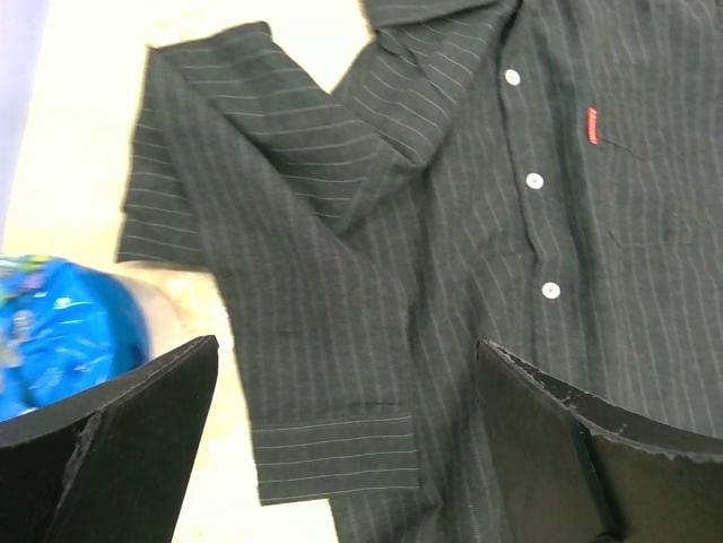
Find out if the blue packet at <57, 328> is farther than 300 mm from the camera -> no
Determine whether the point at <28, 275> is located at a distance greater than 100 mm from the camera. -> yes
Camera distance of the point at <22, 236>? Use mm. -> 305 mm
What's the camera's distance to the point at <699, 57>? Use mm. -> 351 mm
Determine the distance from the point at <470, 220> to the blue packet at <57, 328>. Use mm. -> 252 mm
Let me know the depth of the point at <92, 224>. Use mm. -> 309 mm
